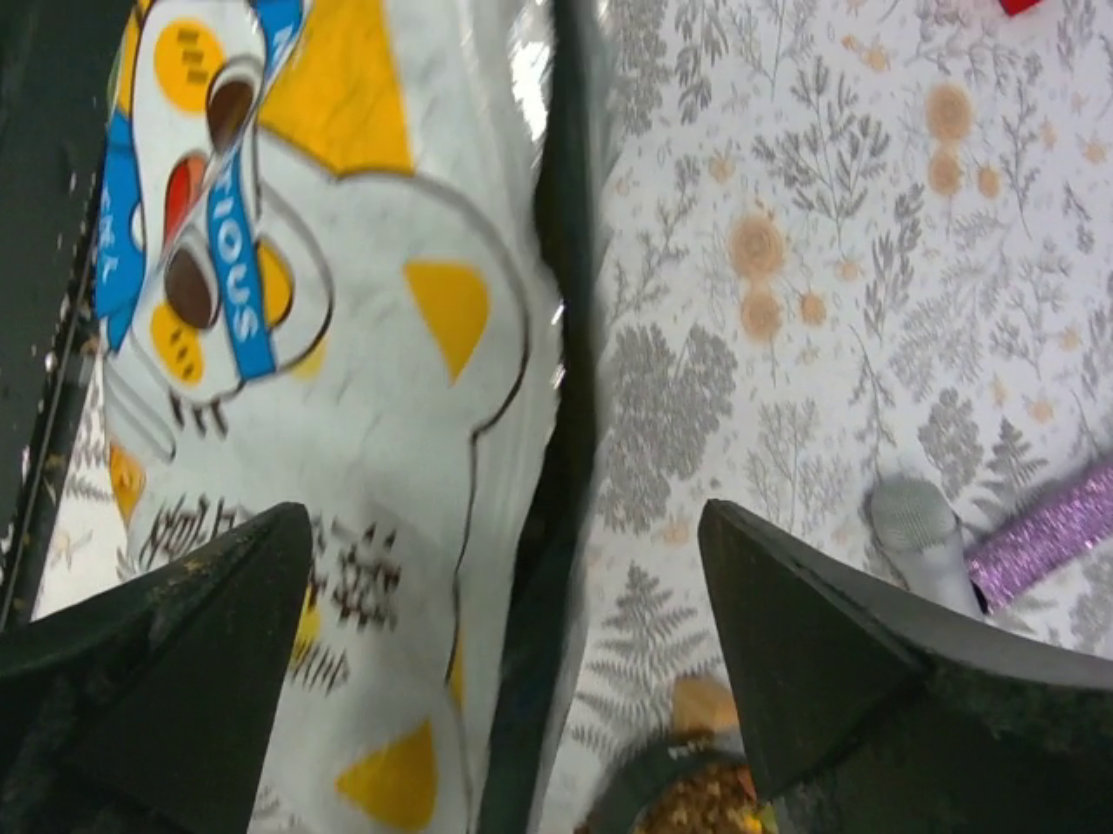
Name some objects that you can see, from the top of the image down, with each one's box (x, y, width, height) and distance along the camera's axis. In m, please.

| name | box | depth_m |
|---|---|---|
| grey microphone | [868, 476, 115, 143] | 0.453 |
| small brown wooden block | [673, 678, 66, 55] | 0.422 |

